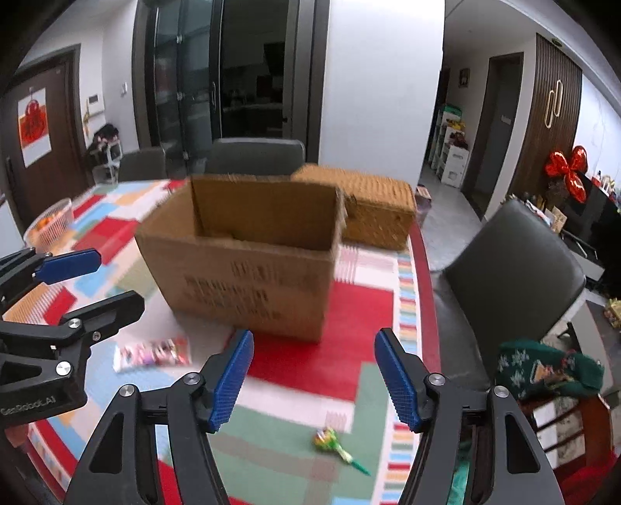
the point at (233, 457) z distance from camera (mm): 182
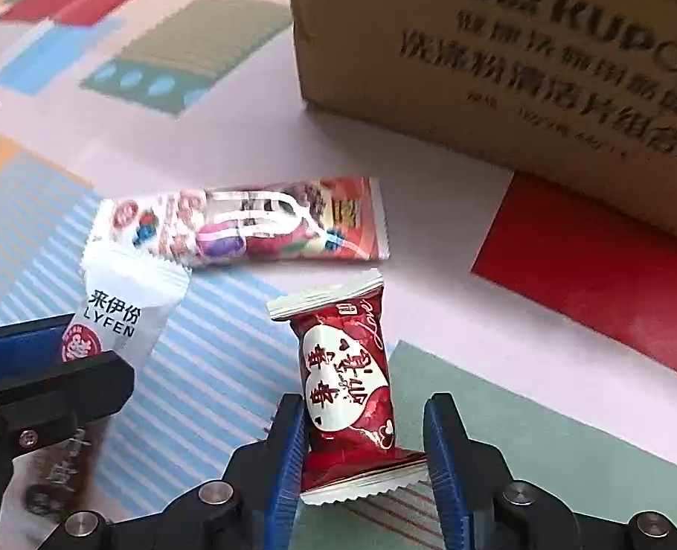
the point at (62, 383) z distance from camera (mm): 94
